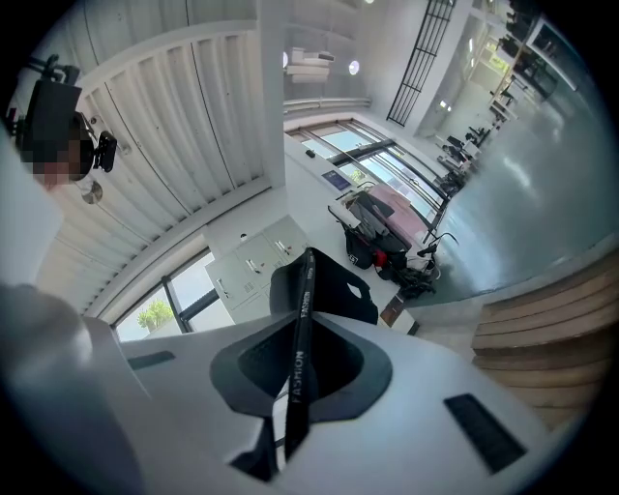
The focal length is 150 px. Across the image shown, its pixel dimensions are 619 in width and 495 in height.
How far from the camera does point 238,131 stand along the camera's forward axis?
1327 millimetres

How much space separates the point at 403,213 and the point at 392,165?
7.864ft

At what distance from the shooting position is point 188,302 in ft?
5.40

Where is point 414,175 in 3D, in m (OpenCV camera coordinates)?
(2.947, -1.886, 3.281)

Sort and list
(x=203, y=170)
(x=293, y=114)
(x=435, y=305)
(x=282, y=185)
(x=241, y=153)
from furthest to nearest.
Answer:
(x=293, y=114), (x=282, y=185), (x=241, y=153), (x=203, y=170), (x=435, y=305)

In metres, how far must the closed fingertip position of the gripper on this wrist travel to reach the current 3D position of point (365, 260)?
1.50

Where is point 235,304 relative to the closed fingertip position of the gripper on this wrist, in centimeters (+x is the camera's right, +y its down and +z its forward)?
(-54.9, 41.4, 91.5)

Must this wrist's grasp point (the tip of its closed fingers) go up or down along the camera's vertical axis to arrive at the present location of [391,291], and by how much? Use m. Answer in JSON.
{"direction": "down", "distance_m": 0.536}

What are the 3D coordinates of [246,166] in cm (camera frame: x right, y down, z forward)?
(-84.5, -106.8, 180.1)

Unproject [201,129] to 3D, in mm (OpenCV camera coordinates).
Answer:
(-1060, -1155, 1046)

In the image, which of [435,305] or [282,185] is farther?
[282,185]

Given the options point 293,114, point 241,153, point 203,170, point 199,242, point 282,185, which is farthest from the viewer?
point 293,114

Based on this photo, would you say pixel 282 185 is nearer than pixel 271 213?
No

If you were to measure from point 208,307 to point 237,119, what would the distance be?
7.607ft

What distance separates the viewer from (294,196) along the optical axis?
6.971 ft

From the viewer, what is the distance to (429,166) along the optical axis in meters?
3.53

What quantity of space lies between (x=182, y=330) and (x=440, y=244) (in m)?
3.68

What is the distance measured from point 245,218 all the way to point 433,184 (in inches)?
191.85

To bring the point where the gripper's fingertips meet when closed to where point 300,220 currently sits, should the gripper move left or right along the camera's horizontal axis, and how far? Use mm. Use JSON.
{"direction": "left", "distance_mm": 87}

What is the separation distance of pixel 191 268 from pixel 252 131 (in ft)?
6.78

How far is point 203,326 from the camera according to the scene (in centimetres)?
154.7

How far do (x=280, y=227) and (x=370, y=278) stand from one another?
121.8cm

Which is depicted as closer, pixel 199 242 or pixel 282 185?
pixel 199 242

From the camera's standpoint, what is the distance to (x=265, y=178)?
2.10 metres

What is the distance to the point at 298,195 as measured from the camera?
7.008ft

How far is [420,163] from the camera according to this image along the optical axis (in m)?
3.64

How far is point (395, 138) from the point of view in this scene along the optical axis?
3.89m
